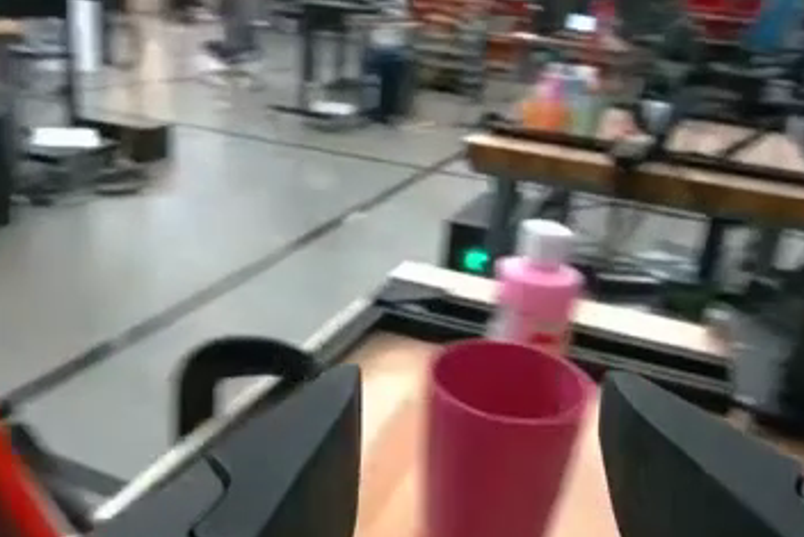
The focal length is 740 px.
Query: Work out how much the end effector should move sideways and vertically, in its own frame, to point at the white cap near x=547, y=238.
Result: right 0.066 m / down 0.069 m
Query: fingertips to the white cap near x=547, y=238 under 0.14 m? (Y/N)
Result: N
